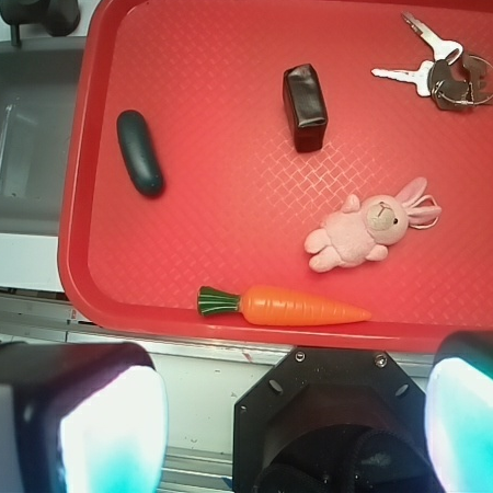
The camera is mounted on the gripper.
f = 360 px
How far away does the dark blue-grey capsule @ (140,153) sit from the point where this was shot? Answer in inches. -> 11 inches
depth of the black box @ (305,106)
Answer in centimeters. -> 25 centimeters
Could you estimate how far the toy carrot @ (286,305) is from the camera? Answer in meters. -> 0.25 meters
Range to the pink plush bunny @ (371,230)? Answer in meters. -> 0.25 meters
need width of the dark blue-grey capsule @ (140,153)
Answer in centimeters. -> 2 centimeters
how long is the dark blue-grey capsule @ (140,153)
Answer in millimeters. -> 71 millimeters
